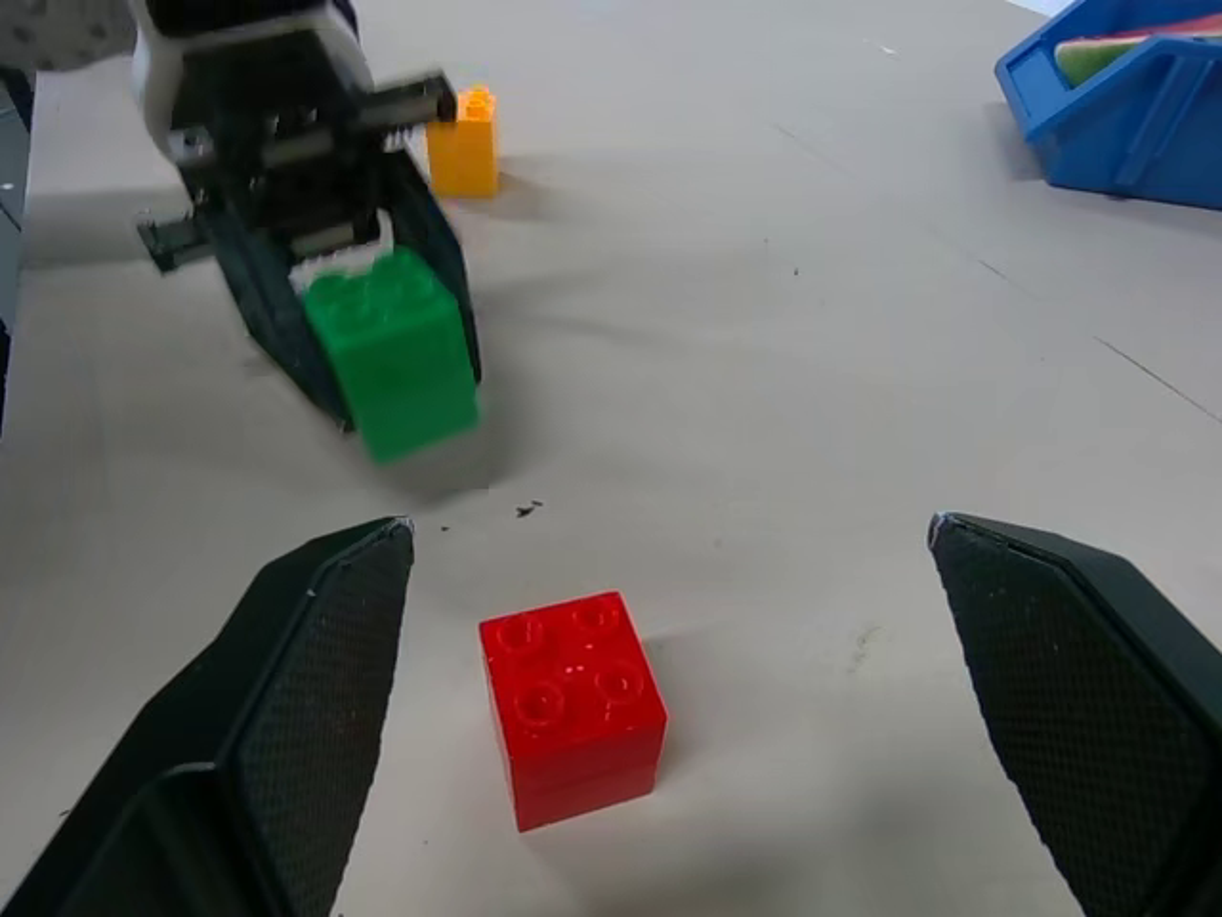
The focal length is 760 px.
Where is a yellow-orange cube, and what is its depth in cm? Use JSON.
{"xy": [464, 170], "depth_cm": 33.4}
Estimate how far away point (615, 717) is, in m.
0.14
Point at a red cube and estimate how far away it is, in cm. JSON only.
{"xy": [579, 707], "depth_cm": 13.8}
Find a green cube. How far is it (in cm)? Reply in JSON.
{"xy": [388, 323], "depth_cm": 17.2}
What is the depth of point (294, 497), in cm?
21.3
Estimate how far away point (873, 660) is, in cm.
18.1
